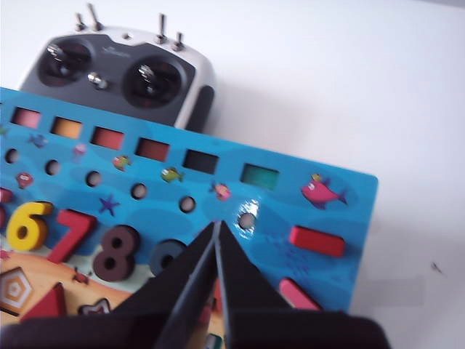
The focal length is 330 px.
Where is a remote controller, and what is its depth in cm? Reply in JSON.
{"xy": [117, 69], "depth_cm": 29.2}
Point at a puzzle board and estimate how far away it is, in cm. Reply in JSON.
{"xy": [320, 226], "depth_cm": 22.3}
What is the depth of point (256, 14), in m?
0.385
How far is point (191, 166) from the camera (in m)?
0.245
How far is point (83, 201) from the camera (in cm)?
25.4
